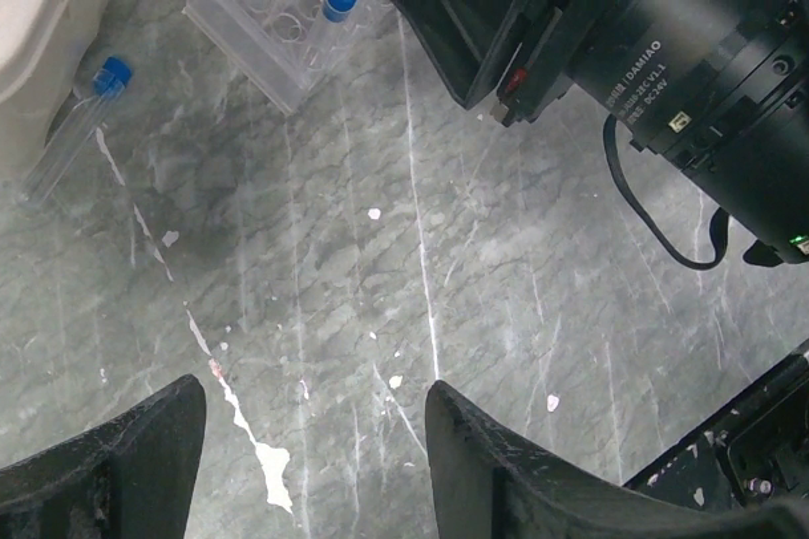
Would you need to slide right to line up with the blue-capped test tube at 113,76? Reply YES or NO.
NO
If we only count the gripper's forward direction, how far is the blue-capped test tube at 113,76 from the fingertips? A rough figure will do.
7 inches
